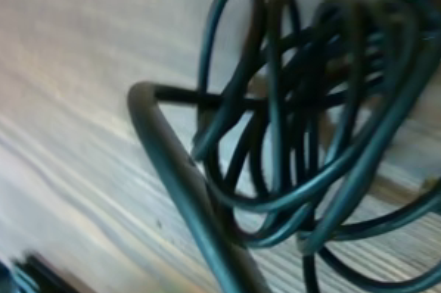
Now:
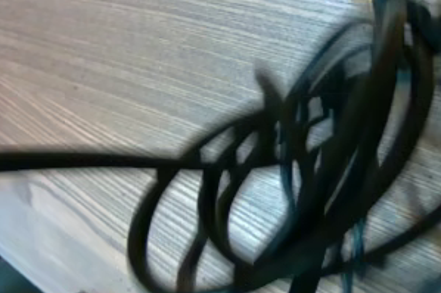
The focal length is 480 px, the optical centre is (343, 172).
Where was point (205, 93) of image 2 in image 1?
[184, 37]
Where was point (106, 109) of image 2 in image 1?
[68, 50]
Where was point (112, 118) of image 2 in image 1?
[74, 61]
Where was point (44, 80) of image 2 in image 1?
out of view
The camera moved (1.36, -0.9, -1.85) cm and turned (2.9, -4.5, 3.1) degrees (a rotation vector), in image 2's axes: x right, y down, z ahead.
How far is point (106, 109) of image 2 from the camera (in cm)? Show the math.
Same point in image 1: (68, 50)
Lens distortion: small
Without the rotation = (68, 50) rotated by (-2.9, 4.5, -3.1) degrees = (113, 93)
Parallax in y = 93 − 109 = -16 px
Pixels from centre = 93 − 172 = -79 px
Depth = (focal length × move down − pixels from centre × move ahead) / parallax = (480 × (-0.9) − (-79) × (-1.85)) / (-16) = (-432 − 146.15) / (-16) = -578.15 / (-16) = 36.1 cm
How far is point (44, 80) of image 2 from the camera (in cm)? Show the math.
Same point in image 1: out of view, so can't triangulate
Depth ≈ 40.1 cm
